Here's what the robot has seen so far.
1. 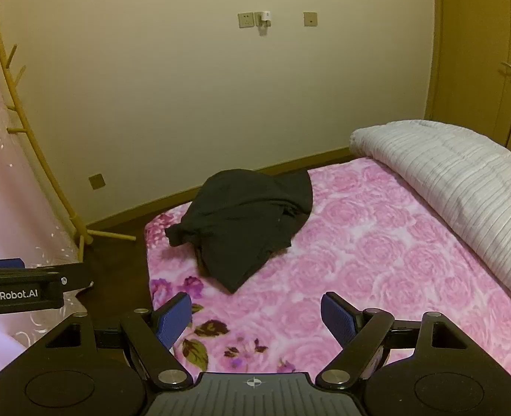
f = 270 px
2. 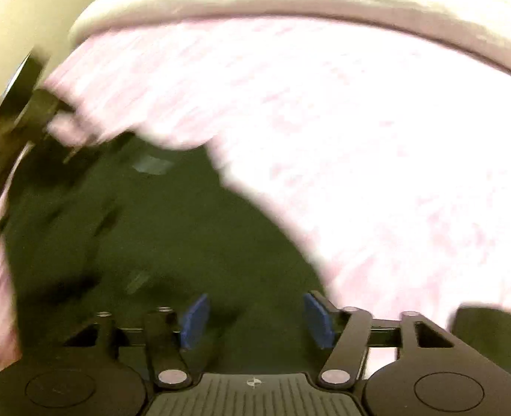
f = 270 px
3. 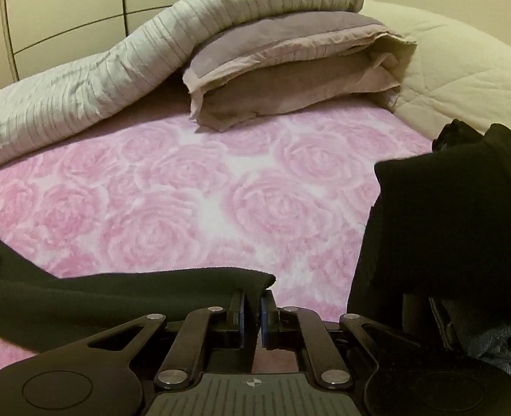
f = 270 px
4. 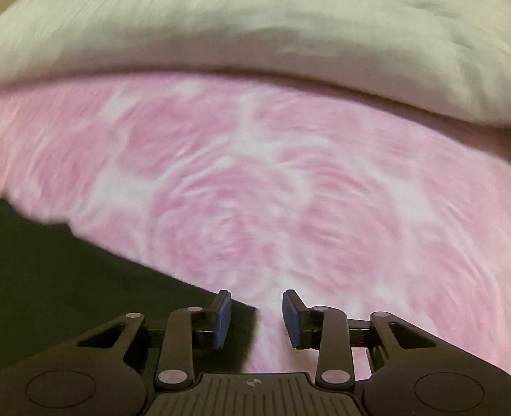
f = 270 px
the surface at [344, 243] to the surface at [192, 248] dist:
0.113 m
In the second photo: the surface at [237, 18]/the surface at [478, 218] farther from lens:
the surface at [237, 18]
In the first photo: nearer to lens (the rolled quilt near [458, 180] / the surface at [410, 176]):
the rolled quilt near [458, 180]
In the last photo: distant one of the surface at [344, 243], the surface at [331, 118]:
the surface at [331, 118]
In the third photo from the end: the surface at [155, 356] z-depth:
0.062 m
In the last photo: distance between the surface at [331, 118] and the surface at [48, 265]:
0.300 m
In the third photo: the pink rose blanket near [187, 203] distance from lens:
0.325 m
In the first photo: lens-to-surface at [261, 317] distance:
0.540 m
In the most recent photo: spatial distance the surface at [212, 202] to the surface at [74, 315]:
0.139 m
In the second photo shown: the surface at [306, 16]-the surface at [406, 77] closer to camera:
the surface at [406, 77]
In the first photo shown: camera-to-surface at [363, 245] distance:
0.676 m
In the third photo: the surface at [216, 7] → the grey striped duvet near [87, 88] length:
0.262 m
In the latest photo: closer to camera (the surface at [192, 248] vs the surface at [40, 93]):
the surface at [192, 248]
